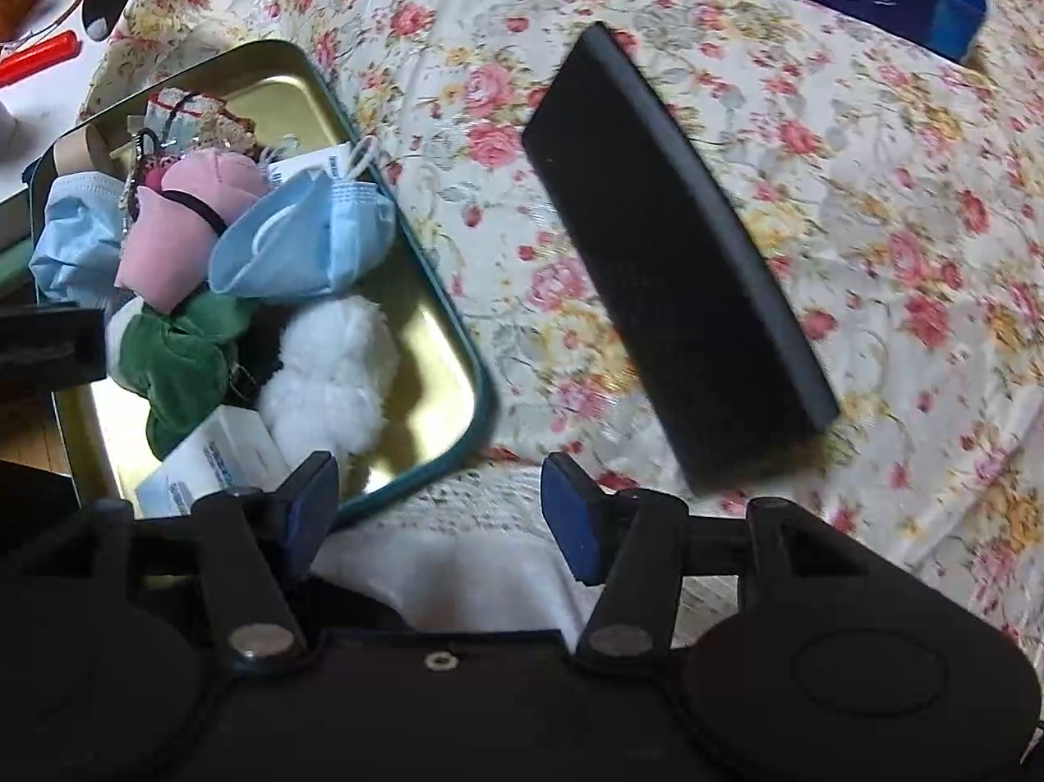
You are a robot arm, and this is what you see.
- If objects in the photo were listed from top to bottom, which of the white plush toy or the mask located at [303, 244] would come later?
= the white plush toy
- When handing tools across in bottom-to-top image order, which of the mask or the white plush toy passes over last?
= the mask
